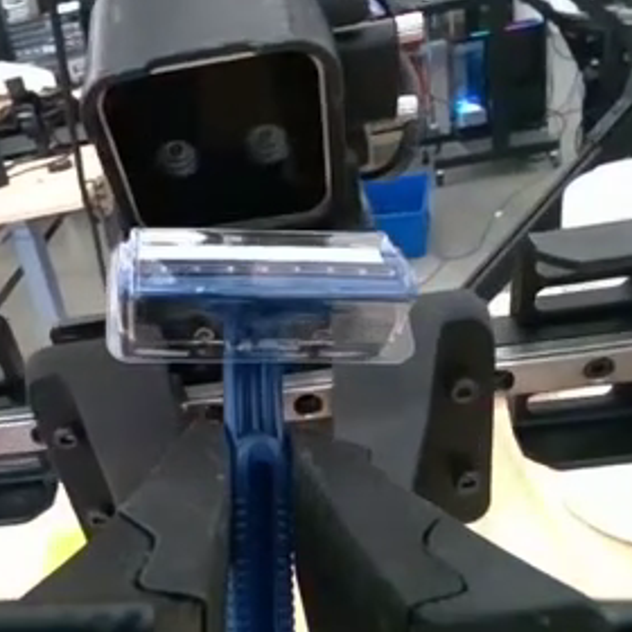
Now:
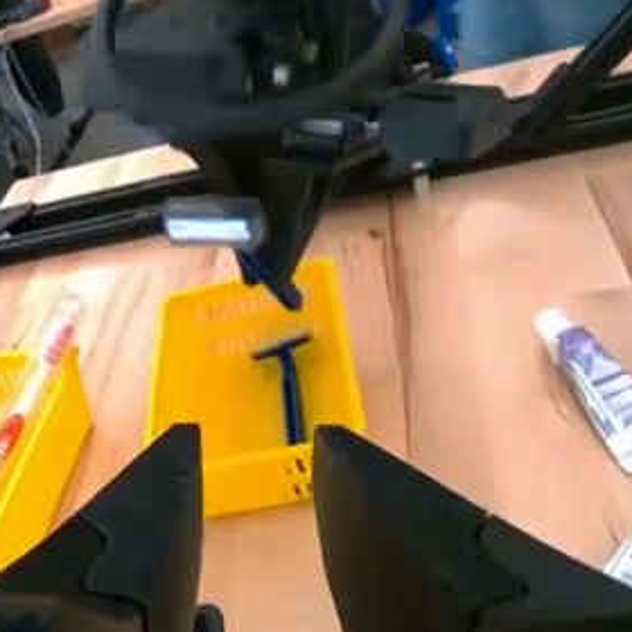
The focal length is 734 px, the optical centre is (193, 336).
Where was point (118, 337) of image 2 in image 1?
[4, 564]
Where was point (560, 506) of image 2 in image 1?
out of view
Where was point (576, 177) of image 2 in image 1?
hidden
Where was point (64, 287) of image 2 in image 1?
out of view
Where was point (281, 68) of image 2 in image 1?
moved
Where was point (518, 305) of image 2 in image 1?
hidden
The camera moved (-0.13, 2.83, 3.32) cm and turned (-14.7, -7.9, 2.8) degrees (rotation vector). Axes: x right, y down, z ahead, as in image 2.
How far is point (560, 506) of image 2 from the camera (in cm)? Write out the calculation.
Same point in image 1: out of view, so can't triangulate
Depth ~ 34.1 cm
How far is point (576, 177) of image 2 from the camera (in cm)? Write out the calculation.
Same point in image 1: hidden, so can't triangulate
Depth ~ 52.7 cm
